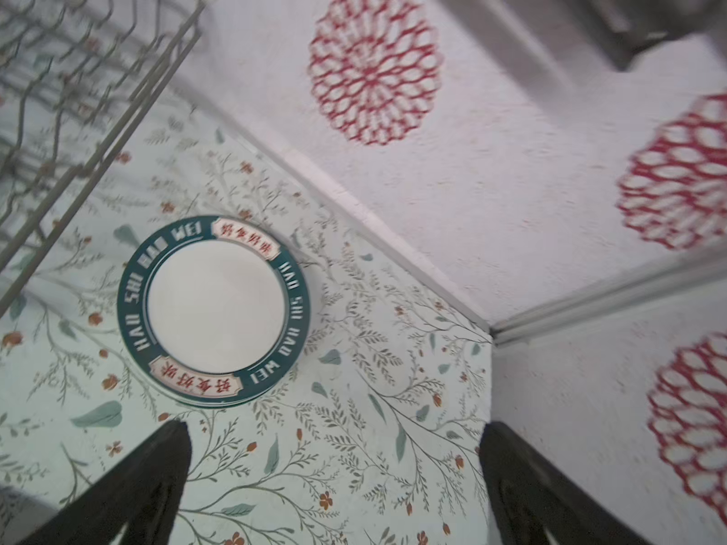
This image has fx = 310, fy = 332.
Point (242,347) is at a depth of 31.2 cm.
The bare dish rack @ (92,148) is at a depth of 31.3 cm.
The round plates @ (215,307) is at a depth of 31.7 cm.
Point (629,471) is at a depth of 38.9 cm.
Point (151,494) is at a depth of 7.4 cm.
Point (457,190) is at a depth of 46.5 cm.
